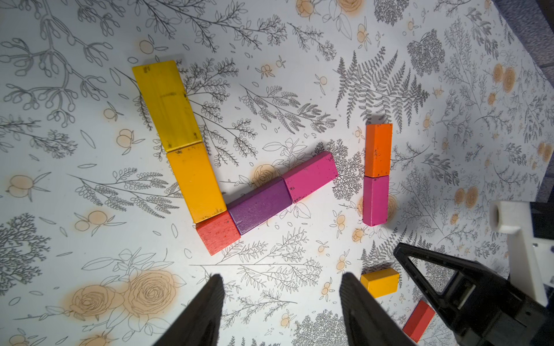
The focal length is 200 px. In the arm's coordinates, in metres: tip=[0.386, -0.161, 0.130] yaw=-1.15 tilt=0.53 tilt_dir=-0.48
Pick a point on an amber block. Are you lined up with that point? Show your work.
Amber block: at (196, 182)
Going straight down, the gripper lands at: (237, 215)
Gap right in the picture ≈ -0.033 m
Gap up in the picture ≈ 0.031 m
Picture right, in the arm's axes = (cos(yaw), sin(yaw)) = (cos(-1.15), sin(-1.15)) = (0.408, -0.913)
Picture up, in the arm's axes = (-sin(yaw), cos(yaw)) = (0.913, 0.408)
Move = gap right · picture right + gap up · picture up = -0.033 · (0.408, -0.913) + 0.031 · (0.913, 0.408) = (0.015, 0.043) m
Target = tip + move = (0.386, -0.161) + (0.015, 0.043) = (0.401, -0.118) m
Length of the move = √(0.015² + 0.043²) = 0.046 m
Lined up (within 0.02 m)? 0.046 ≥ 0.02, so no
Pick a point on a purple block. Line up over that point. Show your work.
Purple block: at (260, 205)
Going straight down, the gripper lands at: (237, 215)
Gap right in the picture ≈ 0.022 m
Gap up in the picture ≈ 0.005 m
Picture right, in the arm's axes = (cos(yaw), sin(yaw)) = (cos(-1.15), sin(-1.15)) = (0.408, -0.913)
Picture up, in the arm's axes = (-sin(yaw), cos(yaw)) = (0.913, 0.408)
Move = gap right · picture right + gap up · picture up = 0.022 · (0.408, -0.913) + 0.005 · (0.913, 0.408) = (0.014, -0.018) m
Target = tip + move = (0.386, -0.161) + (0.014, -0.018) = (0.400, -0.179) m
Length of the move = √(0.014² + (-0.018)²) = 0.023 m
Already lined up (within 0.02 m)? 0.023 ≥ 0.02, so no
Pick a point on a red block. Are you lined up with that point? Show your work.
Red block: at (218, 232)
Going straight down, the gripper lands at: (237, 215)
Gap right in the picture ≈ -0.018 m
Gap up in the picture ≈ -0.013 m
Picture right, in the arm's axes = (cos(yaw), sin(yaw)) = (cos(-1.15), sin(-1.15)) = (0.408, -0.913)
Picture up, in the arm's axes = (-sin(yaw), cos(yaw)) = (0.913, 0.408)
Move = gap right · picture right + gap up · picture up = -0.018 · (0.408, -0.913) + (-0.013) · (0.913, 0.408) = (-0.019, 0.011) m
Target = tip + move = (0.386, -0.161) + (-0.019, 0.011) = (0.367, -0.150) m
Length of the move = √((-0.019)² + 0.011²) = 0.022 m
Lined up (within 0.02 m)? 0.022 ≥ 0.02, so no
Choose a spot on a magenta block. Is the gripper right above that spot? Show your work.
Magenta block: at (310, 176)
Going straight down, the gripper lands at: (237, 215)
Gap right in the picture ≈ 0.077 m
Gap up in the picture ≈ 0.028 m
Picture right, in the arm's axes = (cos(yaw), sin(yaw)) = (cos(-1.15), sin(-1.15)) = (0.408, -0.913)
Picture up, in the arm's axes = (-sin(yaw), cos(yaw)) = (0.913, 0.408)
Move = gap right · picture right + gap up · picture up = 0.077 · (0.408, -0.913) + 0.028 · (0.913, 0.408) = (0.057, -0.059) m
Target = tip + move = (0.386, -0.161) + (0.057, -0.059) = (0.443, -0.220) m
Length of the move = √(0.057² + (-0.059)²) = 0.082 m
Lined up (within 0.02 m)? 0.082 ≥ 0.02, so no
